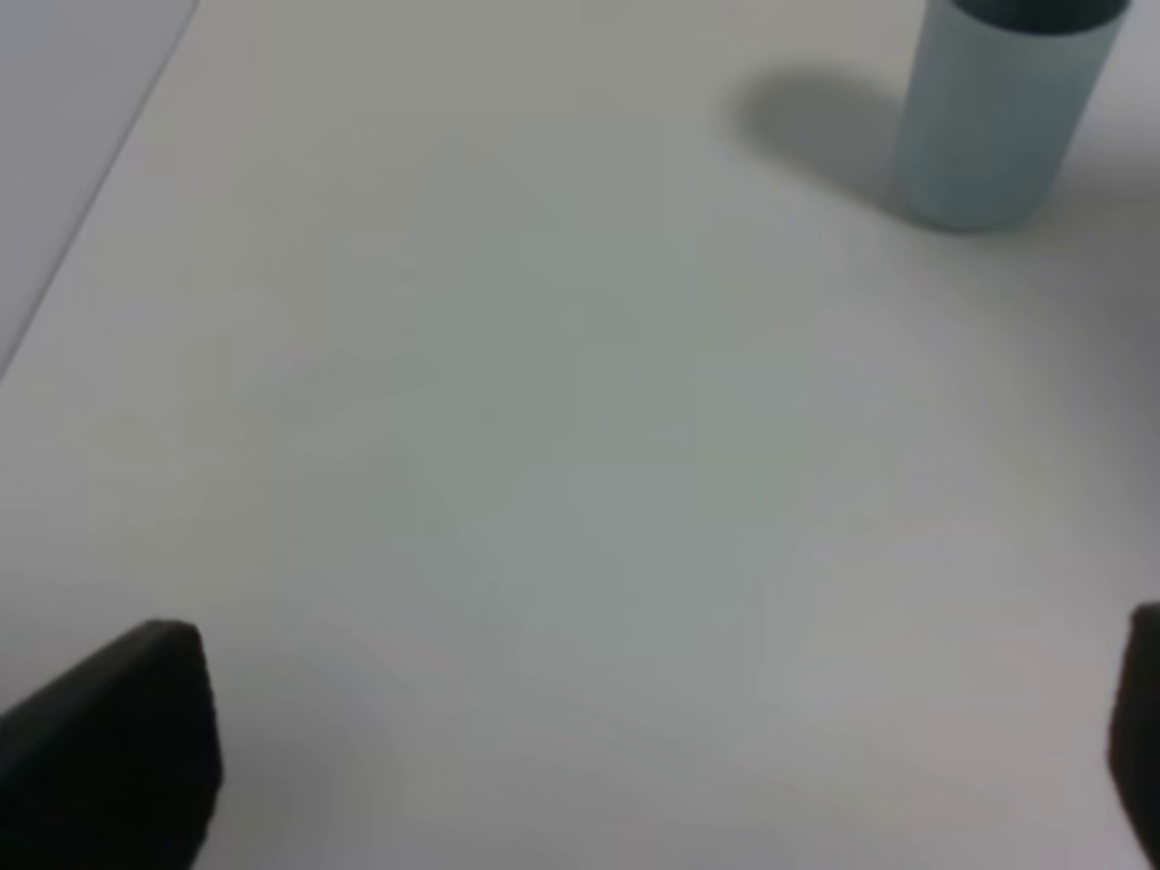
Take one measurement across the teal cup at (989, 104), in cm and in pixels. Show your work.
Real size ≈ 5.8 cm
Edge pixels: (909, 86), (1077, 124)
Size in pixels = √((1077 - 909)² + (124 - 86)²) = 172 px
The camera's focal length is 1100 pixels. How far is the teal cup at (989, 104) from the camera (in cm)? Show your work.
Depth = focal length · real size / size in pixels = 1100 · 5.8 / 172 = 37.1 cm
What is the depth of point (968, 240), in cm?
42.8
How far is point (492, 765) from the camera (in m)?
0.315
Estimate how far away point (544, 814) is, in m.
0.306
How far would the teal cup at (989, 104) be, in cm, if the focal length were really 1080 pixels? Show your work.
Depth = focal length · real size / size in pixels = 1080 · 5.8 / 172 = 36.4 cm
